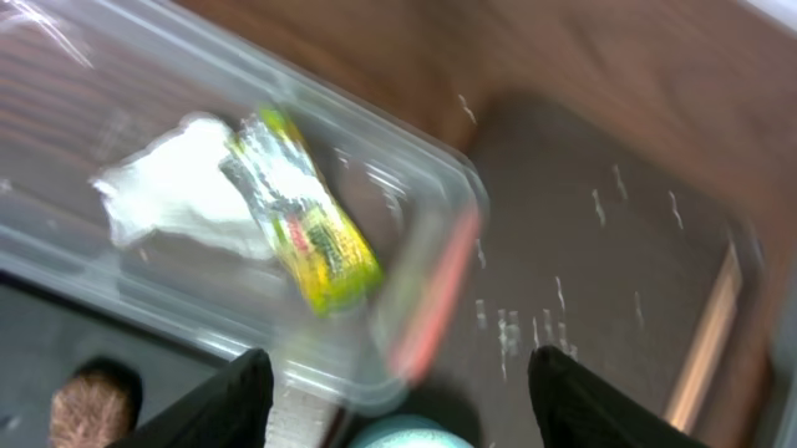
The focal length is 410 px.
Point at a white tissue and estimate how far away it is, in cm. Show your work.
Position in the image: (169, 194)
Edges: (109, 227), (232, 185)
Size in the image = √((232 - 109)² + (227 - 185)²) = 130 px
True size ≈ 8.5 cm
Depth = focal length × true size / size in the image = 410 × 8.5 / 130 = 26.8 cm
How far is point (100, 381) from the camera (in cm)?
24.7
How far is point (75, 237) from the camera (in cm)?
25.5
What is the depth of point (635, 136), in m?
0.346
